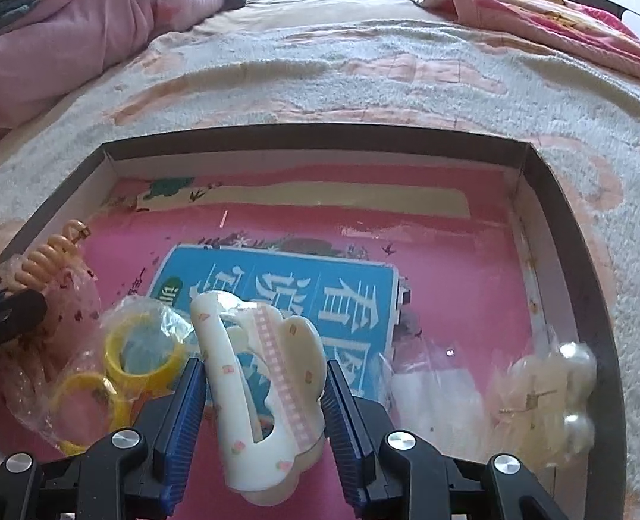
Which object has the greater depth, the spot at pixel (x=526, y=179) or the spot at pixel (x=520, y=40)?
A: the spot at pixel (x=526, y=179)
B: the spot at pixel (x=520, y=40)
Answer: B: the spot at pixel (x=520, y=40)
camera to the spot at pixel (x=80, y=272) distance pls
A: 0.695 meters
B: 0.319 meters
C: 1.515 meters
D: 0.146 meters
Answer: D: 0.146 meters
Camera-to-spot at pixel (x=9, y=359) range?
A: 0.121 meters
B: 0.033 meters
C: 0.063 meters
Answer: A: 0.121 meters
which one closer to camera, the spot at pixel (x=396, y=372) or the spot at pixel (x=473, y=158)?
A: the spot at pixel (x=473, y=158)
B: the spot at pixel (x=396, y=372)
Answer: B: the spot at pixel (x=396, y=372)
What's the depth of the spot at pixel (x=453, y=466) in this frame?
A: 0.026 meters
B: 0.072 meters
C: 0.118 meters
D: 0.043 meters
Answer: B: 0.072 meters
